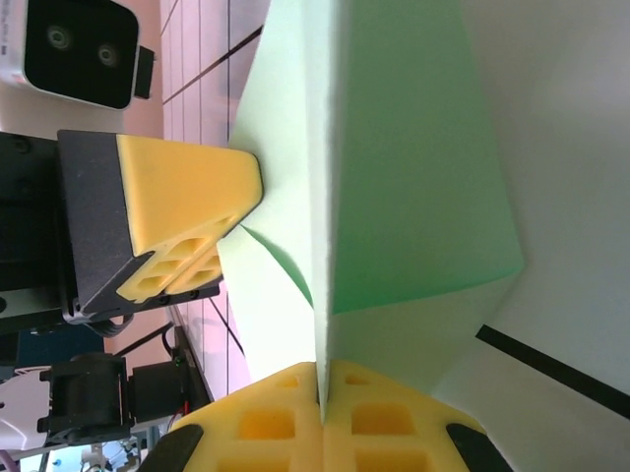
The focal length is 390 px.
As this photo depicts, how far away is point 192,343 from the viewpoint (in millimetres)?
479

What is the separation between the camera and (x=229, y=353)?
0.31 meters

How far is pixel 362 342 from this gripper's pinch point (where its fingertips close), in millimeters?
14

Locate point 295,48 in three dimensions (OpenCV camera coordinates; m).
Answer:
(-0.005, -0.049, 0.099)

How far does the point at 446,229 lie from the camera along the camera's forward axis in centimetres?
8.2

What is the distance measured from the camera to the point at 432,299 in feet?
0.28

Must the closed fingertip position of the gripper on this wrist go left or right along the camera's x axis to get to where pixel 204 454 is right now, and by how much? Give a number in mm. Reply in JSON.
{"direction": "left", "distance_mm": 18}

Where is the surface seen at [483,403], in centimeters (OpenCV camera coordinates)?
(3.9, 3.8, 8.9)

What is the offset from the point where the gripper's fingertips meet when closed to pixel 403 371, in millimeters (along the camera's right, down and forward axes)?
(19, -3, 0)

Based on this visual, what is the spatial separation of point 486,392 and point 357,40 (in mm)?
83

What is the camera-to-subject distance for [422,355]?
0.09 metres

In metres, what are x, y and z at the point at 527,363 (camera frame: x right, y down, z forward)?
(0.044, 0.025, 0.079)

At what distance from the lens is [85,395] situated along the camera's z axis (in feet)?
1.28

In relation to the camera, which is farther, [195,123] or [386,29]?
[195,123]

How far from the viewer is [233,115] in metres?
0.26

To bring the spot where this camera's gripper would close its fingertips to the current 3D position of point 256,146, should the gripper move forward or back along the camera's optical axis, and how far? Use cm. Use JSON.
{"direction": "forward", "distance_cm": 2.1}

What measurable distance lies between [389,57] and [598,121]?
4.0cm

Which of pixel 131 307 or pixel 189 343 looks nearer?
pixel 131 307

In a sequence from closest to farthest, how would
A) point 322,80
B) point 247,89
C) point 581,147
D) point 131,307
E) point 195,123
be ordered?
point 581,147 < point 322,80 < point 247,89 < point 131,307 < point 195,123

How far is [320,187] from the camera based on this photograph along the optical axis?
92 millimetres

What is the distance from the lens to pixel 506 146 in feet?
0.27

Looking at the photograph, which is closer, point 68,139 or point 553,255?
point 553,255

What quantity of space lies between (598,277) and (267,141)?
0.276ft

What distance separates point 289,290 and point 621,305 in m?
0.08

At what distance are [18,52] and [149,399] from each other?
381mm

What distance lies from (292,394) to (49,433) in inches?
15.95

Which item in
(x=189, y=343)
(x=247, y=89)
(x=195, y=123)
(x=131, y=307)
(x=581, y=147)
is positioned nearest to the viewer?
(x=581, y=147)
